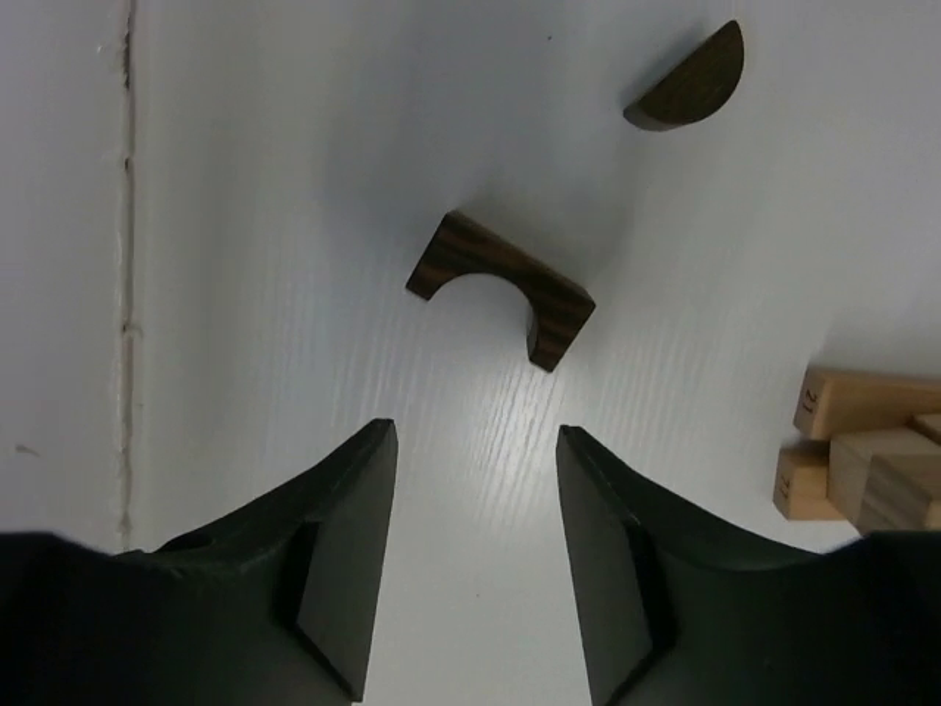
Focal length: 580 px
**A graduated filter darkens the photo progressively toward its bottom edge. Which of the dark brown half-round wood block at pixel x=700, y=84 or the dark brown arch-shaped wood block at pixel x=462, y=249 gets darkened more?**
The dark brown arch-shaped wood block.

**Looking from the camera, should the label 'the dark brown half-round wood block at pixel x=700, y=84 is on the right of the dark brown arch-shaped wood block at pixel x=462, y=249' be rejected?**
No.

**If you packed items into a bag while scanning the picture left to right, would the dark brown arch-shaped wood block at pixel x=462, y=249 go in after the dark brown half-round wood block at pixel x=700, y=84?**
No.

